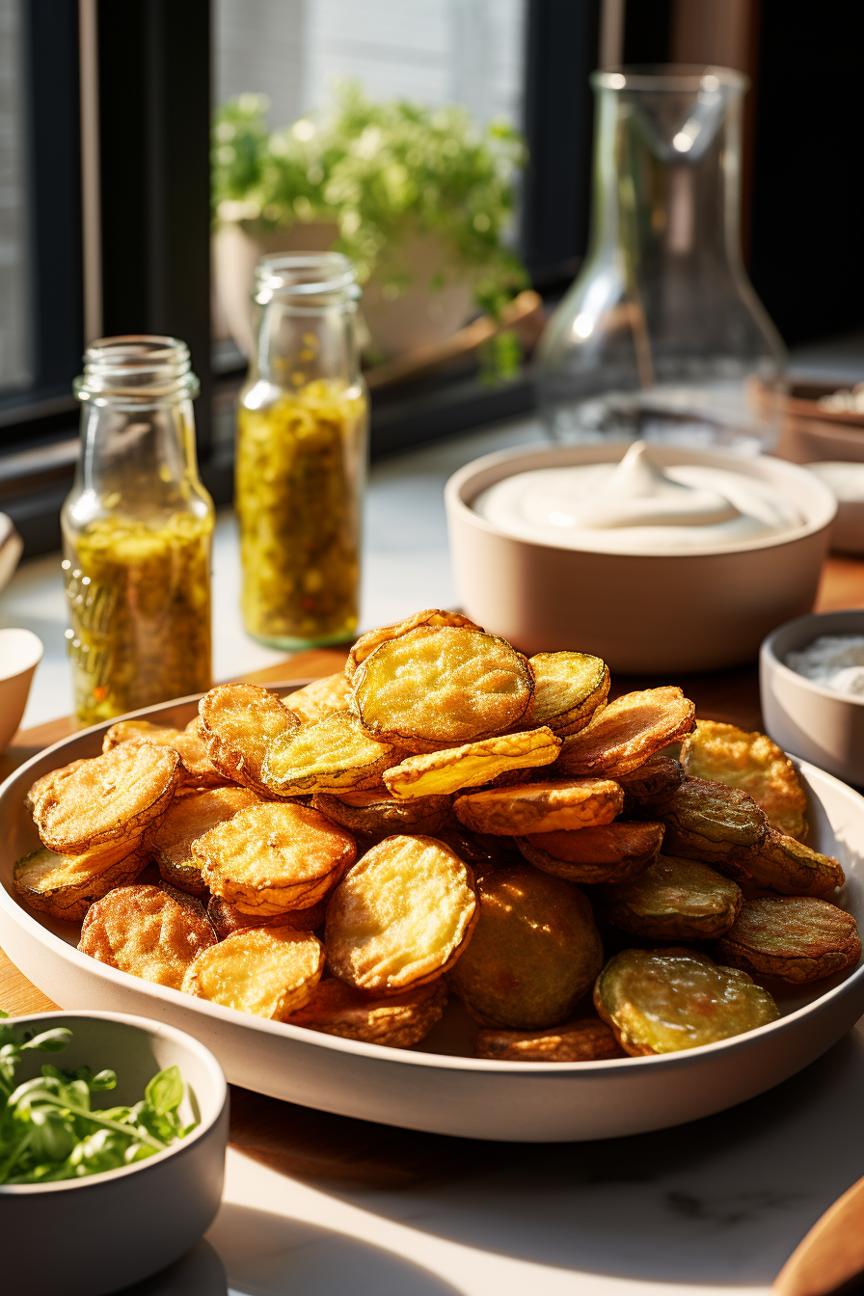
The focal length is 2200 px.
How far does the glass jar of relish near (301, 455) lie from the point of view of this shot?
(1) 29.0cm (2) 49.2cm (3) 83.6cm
(3) 83.6cm
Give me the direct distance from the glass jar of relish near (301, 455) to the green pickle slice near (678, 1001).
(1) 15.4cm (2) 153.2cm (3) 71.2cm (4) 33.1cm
(4) 33.1cm
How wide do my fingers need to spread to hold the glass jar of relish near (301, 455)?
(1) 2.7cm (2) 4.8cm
(2) 4.8cm
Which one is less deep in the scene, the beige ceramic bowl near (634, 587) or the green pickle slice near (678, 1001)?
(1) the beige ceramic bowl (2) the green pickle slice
(2) the green pickle slice
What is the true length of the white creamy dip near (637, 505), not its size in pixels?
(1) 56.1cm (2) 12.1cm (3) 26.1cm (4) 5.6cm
(2) 12.1cm
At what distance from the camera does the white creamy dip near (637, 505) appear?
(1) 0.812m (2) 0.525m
(1) 0.812m
